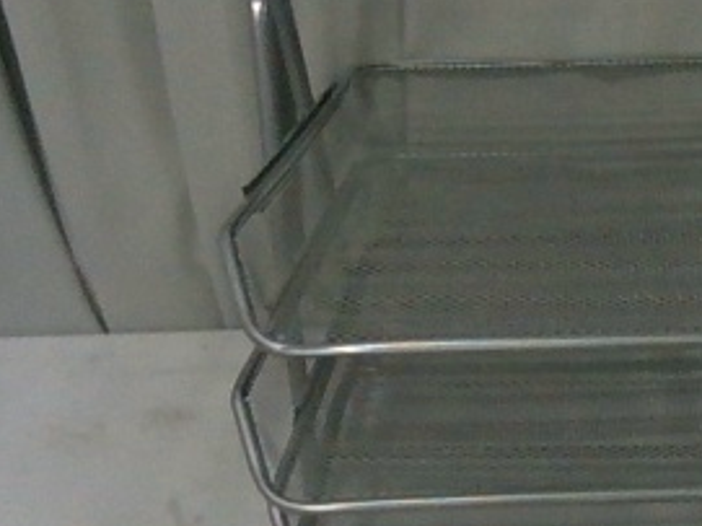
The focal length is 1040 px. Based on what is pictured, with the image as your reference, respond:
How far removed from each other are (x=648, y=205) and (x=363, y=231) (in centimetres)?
19.1

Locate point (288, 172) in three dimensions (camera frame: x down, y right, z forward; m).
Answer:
(-0.042, -0.028, 0.515)

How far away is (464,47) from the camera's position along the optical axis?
0.667 meters

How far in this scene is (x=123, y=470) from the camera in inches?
25.00

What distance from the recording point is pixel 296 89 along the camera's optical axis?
0.591 metres

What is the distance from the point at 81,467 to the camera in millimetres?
644

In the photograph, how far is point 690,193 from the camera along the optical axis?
67.5 centimetres

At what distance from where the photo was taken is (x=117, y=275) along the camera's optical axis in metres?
0.769

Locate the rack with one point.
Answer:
(571, 270)

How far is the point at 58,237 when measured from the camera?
768 millimetres

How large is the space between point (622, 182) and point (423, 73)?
147 millimetres

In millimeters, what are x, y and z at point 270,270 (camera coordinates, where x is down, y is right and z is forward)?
(4, -34, 475)

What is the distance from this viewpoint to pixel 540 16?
650 millimetres
